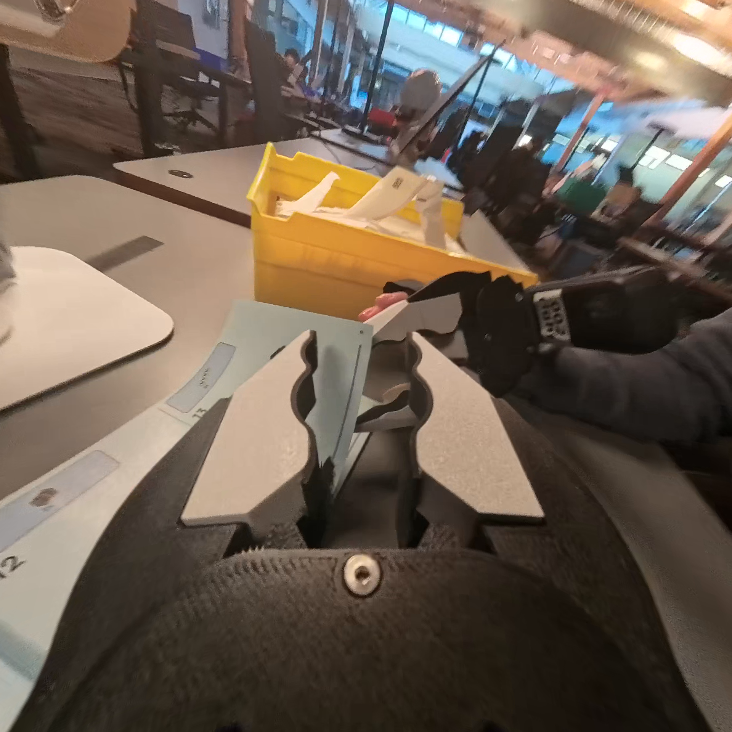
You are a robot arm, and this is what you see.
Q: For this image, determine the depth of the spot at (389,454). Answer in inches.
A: 8 in, roughly.
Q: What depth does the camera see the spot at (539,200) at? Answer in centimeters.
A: It's about 370 cm away.
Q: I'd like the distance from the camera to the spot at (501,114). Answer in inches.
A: The depth is 191 in.
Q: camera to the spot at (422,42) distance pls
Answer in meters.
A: The depth is 4.47 m.
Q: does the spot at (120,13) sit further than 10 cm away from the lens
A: yes
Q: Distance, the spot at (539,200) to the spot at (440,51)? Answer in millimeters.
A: roughly 2922 mm
